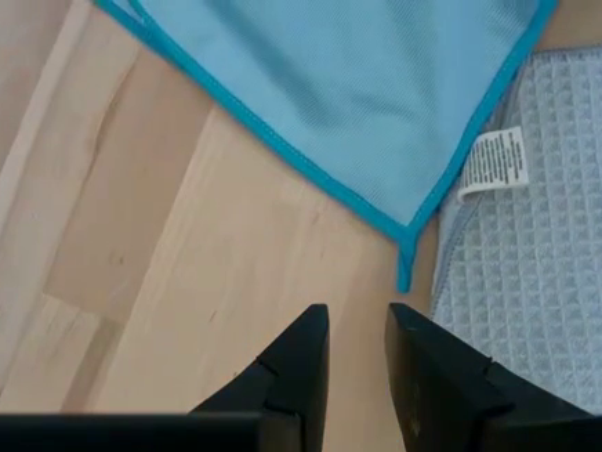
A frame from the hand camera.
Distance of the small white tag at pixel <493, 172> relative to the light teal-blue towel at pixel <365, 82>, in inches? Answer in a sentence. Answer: As the crow flies, the light teal-blue towel at pixel <365, 82> to the small white tag at pixel <493, 172> is 2.8 in.
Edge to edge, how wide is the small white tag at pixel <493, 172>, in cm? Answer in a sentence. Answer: The estimated width of the small white tag at pixel <493, 172> is 2.7 cm.
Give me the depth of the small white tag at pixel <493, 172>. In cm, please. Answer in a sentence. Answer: The z-distance from the camera to the small white tag at pixel <493, 172> is 19.3 cm.
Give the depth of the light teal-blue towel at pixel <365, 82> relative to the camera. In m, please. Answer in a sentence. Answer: The z-distance from the camera to the light teal-blue towel at pixel <365, 82> is 0.206 m.
